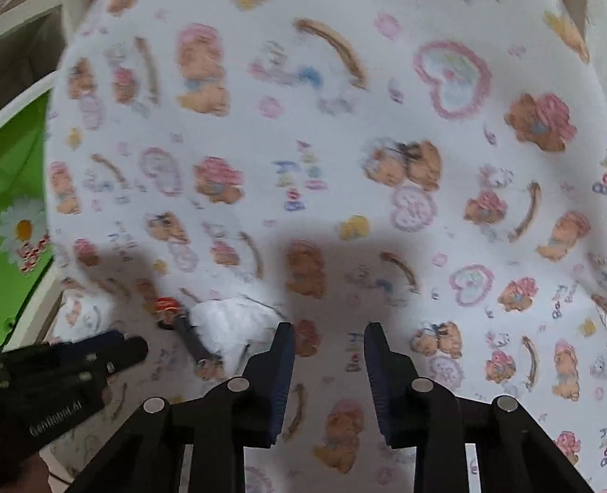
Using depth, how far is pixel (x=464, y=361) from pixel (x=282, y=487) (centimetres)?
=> roughly 14.6 cm
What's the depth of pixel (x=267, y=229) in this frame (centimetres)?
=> roughly 16.7 cm
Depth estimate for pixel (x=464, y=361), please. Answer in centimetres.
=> roughly 15.9 cm
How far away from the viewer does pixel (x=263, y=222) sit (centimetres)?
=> roughly 16.4 cm
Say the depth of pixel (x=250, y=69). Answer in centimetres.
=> roughly 10.8 cm
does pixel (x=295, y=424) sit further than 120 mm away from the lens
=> yes
